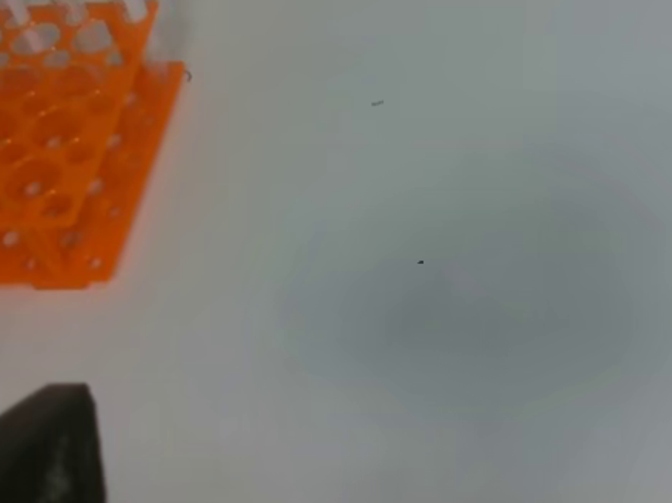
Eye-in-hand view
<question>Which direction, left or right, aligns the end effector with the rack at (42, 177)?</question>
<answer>Left</answer>
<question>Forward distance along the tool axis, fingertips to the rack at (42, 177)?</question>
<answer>34.2 cm</answer>
